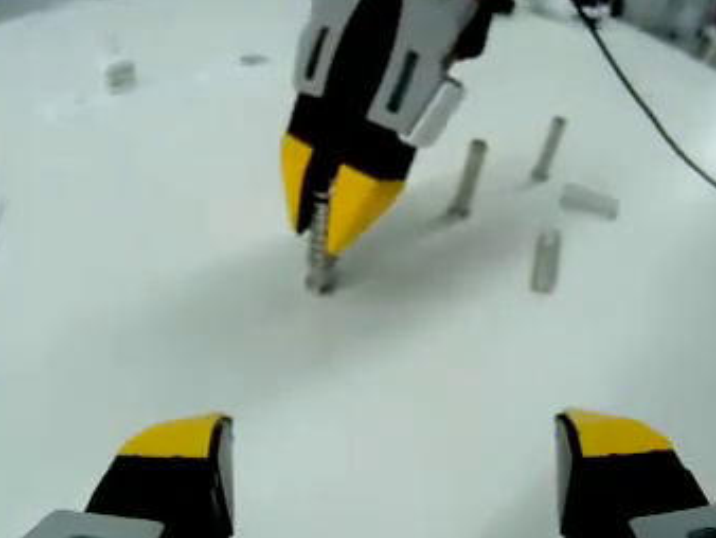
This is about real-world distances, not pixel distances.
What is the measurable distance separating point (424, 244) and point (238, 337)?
0.437 feet

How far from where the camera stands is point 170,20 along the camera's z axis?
59.8cm

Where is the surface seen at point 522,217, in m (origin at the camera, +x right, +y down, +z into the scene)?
(0.124, -0.037, 0.321)

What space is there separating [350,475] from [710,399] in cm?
22.2

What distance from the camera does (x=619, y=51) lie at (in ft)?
2.848

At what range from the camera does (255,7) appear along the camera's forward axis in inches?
26.99

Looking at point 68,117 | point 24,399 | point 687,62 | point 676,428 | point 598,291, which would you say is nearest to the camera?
point 24,399

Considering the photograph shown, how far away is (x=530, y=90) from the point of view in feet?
1.742

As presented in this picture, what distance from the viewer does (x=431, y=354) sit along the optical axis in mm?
228

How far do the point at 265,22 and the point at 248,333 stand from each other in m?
0.572

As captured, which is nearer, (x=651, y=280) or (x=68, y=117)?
(x=651, y=280)

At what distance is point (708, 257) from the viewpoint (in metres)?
0.310

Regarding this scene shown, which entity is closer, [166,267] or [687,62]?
[166,267]

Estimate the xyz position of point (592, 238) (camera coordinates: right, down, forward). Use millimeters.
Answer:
(179, -20, 312)

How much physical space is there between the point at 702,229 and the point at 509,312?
264 millimetres

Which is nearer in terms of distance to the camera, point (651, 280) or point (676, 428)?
point (676, 428)

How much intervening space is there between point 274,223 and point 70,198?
0.514ft

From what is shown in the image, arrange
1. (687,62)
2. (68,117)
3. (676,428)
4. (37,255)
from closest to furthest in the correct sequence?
(676,428), (37,255), (68,117), (687,62)

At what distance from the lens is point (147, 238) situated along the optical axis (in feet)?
0.856

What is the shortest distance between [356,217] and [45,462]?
0.188 metres

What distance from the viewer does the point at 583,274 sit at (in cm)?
28.3

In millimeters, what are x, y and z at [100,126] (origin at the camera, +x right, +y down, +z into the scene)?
(-239, -122, 348)

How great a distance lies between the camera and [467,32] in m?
0.155
